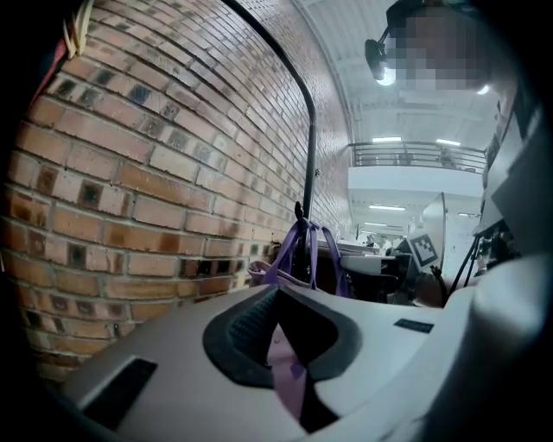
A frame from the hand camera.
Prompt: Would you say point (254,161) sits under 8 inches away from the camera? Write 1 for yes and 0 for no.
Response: 0

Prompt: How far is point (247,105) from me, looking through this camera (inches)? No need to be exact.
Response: around 15 inches

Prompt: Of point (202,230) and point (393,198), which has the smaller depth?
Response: point (202,230)

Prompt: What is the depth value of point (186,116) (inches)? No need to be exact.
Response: around 10 inches

